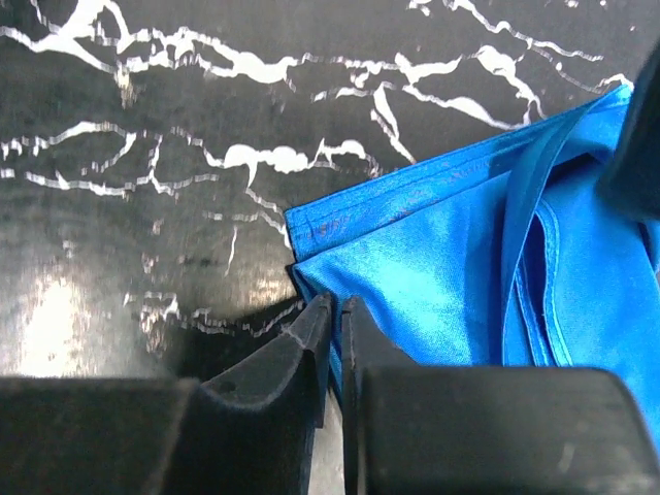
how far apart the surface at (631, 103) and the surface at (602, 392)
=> Approximately 11.0cm.
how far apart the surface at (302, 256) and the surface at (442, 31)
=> Approximately 11.6cm.
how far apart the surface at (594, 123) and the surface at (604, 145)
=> Approximately 1.0cm.
